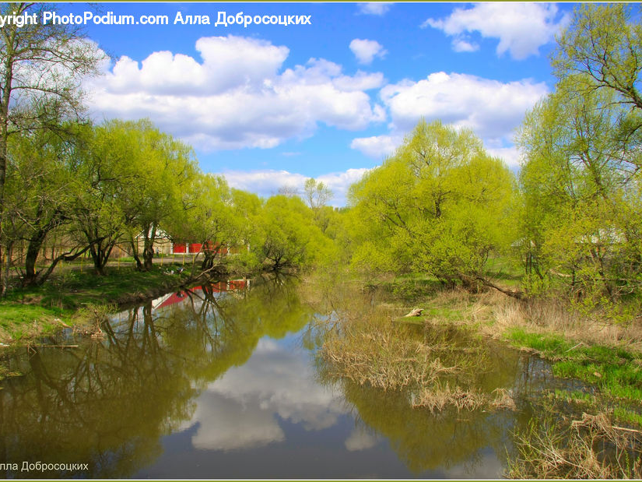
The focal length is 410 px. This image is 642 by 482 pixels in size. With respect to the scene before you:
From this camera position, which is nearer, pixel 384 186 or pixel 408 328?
pixel 408 328

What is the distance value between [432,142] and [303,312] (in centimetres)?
1131

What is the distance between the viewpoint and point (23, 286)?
16.5 meters

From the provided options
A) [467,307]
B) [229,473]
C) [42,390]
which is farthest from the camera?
[467,307]

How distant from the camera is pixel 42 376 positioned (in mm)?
10506

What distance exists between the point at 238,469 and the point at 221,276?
33.1m

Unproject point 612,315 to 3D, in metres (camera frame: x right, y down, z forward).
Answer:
(6.01, 1.54, 8.46)

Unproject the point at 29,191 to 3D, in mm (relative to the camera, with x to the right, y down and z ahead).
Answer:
(-9876, -1689, 13939)

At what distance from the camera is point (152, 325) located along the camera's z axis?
17272 mm

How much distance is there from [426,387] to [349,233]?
16377 mm

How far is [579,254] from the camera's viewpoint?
974cm

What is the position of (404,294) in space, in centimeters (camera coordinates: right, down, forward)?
(448, 289, 2209)

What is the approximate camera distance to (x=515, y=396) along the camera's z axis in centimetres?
888

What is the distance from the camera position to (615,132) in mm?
13866

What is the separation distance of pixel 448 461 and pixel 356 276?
1756cm

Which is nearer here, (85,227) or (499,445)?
(499,445)

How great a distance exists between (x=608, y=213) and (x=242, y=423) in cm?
884

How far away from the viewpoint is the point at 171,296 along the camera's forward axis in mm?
25977

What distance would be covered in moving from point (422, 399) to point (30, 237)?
51.8 feet

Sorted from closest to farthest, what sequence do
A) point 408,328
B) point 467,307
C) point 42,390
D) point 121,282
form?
point 42,390, point 408,328, point 467,307, point 121,282

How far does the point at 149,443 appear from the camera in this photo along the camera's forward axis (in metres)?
7.38

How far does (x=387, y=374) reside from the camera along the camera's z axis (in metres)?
9.74

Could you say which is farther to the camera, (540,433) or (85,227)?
(85,227)
